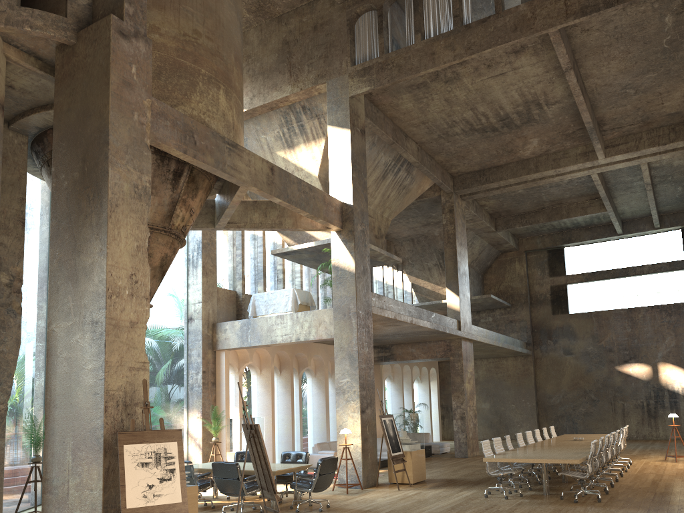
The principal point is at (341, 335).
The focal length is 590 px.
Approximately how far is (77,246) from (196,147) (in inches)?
125

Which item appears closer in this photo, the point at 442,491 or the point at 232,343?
the point at 442,491

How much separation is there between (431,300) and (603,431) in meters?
9.37

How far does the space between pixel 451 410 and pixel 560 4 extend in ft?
66.2

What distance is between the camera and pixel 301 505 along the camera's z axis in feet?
34.4

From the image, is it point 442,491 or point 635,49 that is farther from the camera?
point 635,49

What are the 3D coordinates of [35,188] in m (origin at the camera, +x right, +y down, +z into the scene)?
(-22.77, -10.99, 43.64)

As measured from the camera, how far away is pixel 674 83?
1438cm

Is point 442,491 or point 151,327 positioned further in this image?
point 151,327

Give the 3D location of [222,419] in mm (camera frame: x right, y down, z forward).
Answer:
(-2976, 2067, 14572)

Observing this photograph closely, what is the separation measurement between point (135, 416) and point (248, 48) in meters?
11.9

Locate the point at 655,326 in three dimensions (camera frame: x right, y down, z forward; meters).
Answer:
(13.22, -0.38, 24.75)

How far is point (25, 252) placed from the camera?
142 ft

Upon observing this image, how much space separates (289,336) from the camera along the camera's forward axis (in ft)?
46.6

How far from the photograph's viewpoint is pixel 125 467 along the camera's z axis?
618 cm

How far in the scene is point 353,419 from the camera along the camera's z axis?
1265 centimetres

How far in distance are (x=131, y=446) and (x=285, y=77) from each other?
1119 cm

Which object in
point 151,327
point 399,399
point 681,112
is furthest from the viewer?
point 151,327

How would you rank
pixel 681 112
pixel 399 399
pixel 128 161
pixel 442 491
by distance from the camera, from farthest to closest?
pixel 399 399, pixel 681 112, pixel 442 491, pixel 128 161

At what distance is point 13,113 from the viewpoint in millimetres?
9195

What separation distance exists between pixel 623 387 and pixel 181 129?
22355 mm

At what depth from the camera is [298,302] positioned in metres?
15.0

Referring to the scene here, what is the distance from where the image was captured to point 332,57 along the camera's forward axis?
1380cm
